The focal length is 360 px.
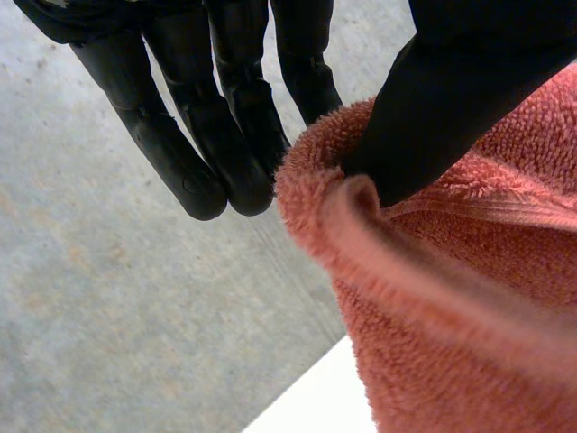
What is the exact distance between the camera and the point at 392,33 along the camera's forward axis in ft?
2.995

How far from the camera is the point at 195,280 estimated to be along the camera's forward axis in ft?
2.227

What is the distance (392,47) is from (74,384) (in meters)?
1.016

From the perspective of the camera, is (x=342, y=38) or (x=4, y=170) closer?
(x=4, y=170)

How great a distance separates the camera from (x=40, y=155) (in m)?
0.619

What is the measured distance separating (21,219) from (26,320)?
0.172 m

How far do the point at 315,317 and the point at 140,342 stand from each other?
34.3 centimetres

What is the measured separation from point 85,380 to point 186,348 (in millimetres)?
173

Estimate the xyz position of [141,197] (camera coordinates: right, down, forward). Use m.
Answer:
(-0.277, -0.042, 0.664)

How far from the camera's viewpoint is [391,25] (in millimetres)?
915

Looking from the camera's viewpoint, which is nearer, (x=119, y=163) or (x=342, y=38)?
(x=119, y=163)

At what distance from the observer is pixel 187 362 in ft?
2.168

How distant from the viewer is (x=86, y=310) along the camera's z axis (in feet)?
2.029

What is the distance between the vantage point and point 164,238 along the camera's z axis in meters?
0.669

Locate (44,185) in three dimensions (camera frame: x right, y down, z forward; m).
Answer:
(-0.430, -0.060, 0.617)

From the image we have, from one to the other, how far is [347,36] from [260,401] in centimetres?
85.4

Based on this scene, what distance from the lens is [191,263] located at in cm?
68.0

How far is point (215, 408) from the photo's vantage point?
0.668m

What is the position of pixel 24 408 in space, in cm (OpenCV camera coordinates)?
(-43.9, 31.3, 58.3)

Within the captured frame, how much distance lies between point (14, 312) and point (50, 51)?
0.465 m
